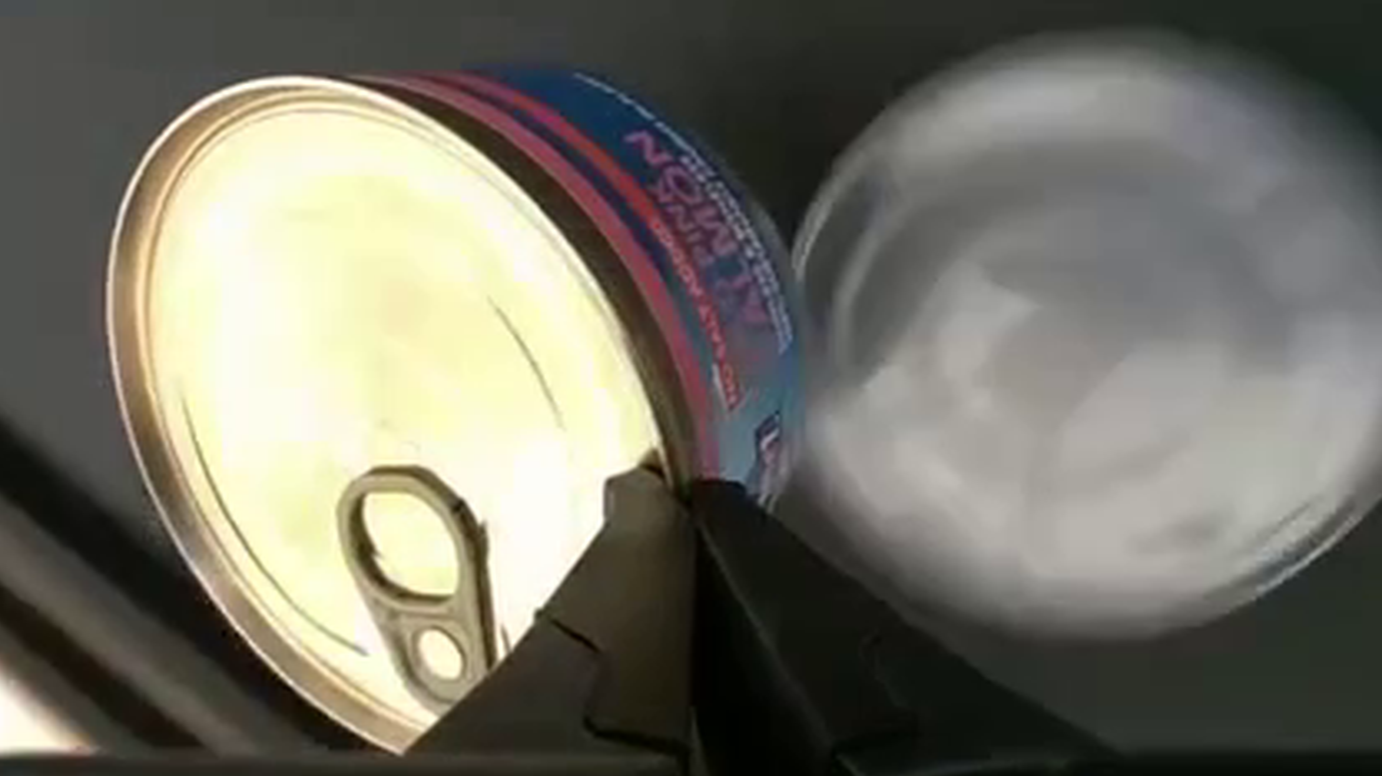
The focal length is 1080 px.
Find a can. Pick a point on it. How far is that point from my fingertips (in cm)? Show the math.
Where the fingertips would meet: pixel (674, 546), depth ≈ 11.0 cm
Can: pixel (452, 286), depth ≈ 11.6 cm
Forward = object depth - fingertip depth = 11.6 - 11.0 = 0.6 cm
Right of the fingertips ≈ -2.3 cm
Down from the fingertips ≈ -2.7 cm
Straight-line distance = √(forward² + right² + down²) = √(0.6² + (-2.3)² + (-2.7)²) = 3.6 cm
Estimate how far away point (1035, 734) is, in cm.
6.0
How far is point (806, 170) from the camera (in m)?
0.197
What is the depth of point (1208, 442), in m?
0.149
